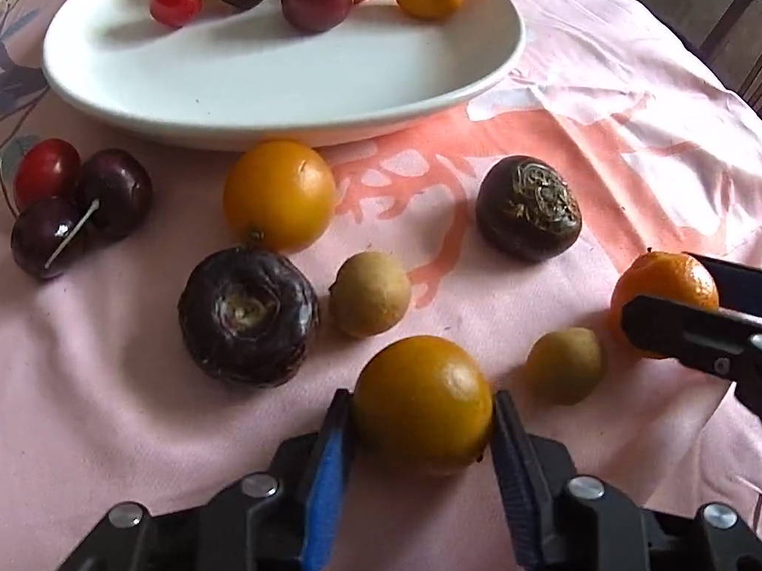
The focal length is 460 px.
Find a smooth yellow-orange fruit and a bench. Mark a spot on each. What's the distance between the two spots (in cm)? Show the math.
Smooth yellow-orange fruit: at (422, 402), depth ≈ 10.0 cm
Bench: at (50, 408), depth ≈ 10.2 cm
Difference in the image plane ≈ 11.4 cm
Depth difference = 10.2 − 10.0 = 0.2 cm
Distance = √(difference in the image plane² + depth difference²) = √(11.4² + 0.2²) = 11.4 cm
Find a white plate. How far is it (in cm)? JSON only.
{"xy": [287, 89], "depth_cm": 18.3}
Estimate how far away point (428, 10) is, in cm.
22.7
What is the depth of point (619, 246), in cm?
18.4
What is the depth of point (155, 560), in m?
0.058
